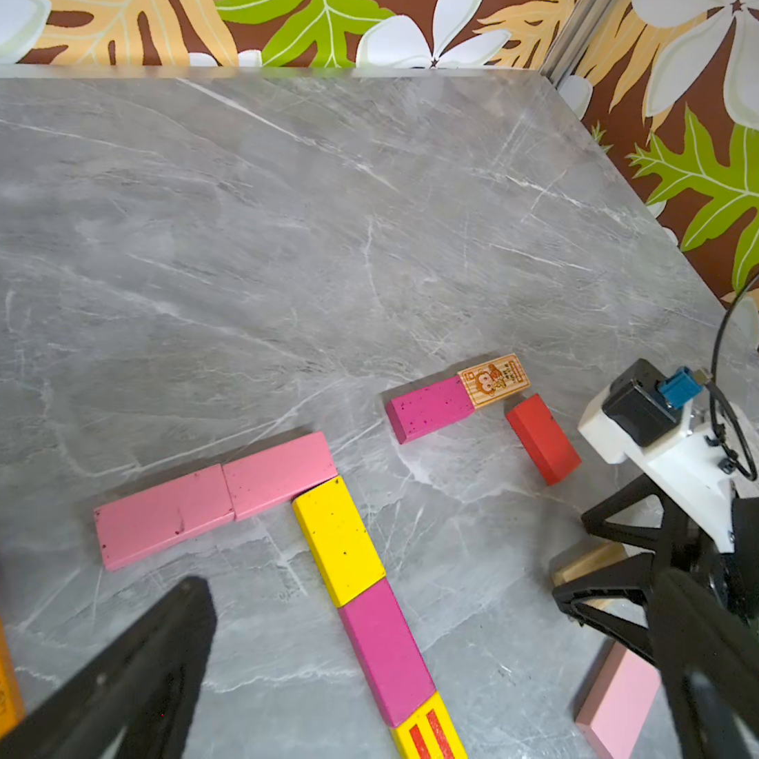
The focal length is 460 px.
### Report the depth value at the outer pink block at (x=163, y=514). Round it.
Roughly 24 cm

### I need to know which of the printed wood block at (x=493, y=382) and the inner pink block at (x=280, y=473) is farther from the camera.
The printed wood block

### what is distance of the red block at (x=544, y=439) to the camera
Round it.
Roughly 35 cm

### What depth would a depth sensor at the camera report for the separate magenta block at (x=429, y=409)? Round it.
Roughly 33 cm

